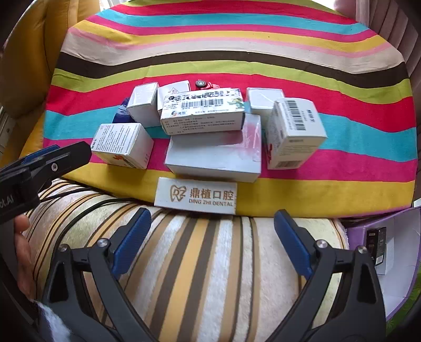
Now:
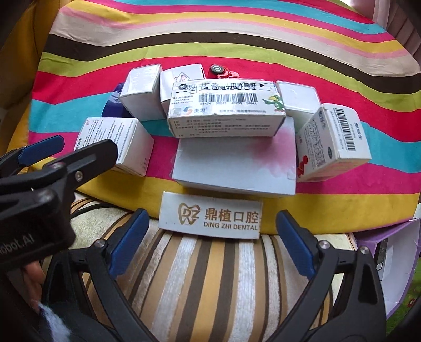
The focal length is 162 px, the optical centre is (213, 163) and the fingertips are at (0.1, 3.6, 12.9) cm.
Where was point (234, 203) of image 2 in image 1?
[213, 184]
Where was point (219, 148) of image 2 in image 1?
[199, 140]
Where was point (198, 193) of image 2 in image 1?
[186, 178]
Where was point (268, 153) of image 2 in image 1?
[237, 142]
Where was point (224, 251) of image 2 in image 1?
[206, 227]
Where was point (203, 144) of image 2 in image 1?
[188, 138]
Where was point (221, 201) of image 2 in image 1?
[203, 182]
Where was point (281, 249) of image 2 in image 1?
[259, 229]
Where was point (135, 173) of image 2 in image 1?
[139, 166]
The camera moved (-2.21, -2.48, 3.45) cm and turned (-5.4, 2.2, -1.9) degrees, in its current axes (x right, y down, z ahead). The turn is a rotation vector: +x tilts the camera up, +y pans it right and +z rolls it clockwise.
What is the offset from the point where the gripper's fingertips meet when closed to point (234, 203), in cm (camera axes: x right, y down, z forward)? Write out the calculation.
Same point in image 1: (213, 184)
Lens distortion: small
With the camera's turn undone = (213, 184) rotated by (5.4, -2.2, 1.9) degrees = (206, 169)
Shift in y = 169 − 203 = -34 px
Pixels from centre = 169 − 163 = 6 px
Depth = (focal length × move down − pixels from centre × move ahead) ÷ shift = (162 × (-2.48) − 6 × 3.45) ÷ (-34) = (-401.76 − 20.7) ÷ (-34) = -422.46 ÷ (-34) = 12.4 cm
Right of the camera = (x − centre x) × depth ÷ focal length = (234 − 213) × 12.4 ÷ 162 = 1.6 cm
Down from the camera = (y − centre y) × depth ÷ focal length = (203 − 163) × 12.4 ÷ 162 = 3.1 cm
From the fingertips = (right, down, depth) − fingertips = (1.6, 3.1, 12.4) − (0.1, 3.6, 12.9) = (1.5, -0.5, -0.5) cm
If I closed now, would that point be between the fingertips? yes
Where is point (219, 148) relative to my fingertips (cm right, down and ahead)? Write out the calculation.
Same point in image 1: (199, 140)
Lens distortion: small
With the camera's turn undone = (199, 140) rotated by (5.4, -2.2, 1.9) degrees = (193, 123)
Shift in x = 193 − 219 = -26 px
Pixels from centre = 193 − 213 = -20 px
Depth = (focal length × move right − pixels from centre × move ahead) ÷ shift = (162 × (-2.21) − (-20) × 3.45) ÷ (-26) = (-358.02 − (-69)) ÷ (-26) = -289.02 ÷ (-26) = 11.1 cm
Right of the camera = (x − centre x) × depth ÷ focal length = (219 − 213) × 11.1 ÷ 162 = 0.4 cm
Down from the camera = (y − centre y) × depth ÷ focal length = (148 − 163) × 11.1 ÷ 162 = -1.0 cm
From the fingertips = (right, down, depth) − fingertips = (0.4, -1.0, 11.1) − (0.1, 3.6, 12.9) = (0.3, -4.6, -1.8) cm
If I closed now, would that point be between the fingertips? no
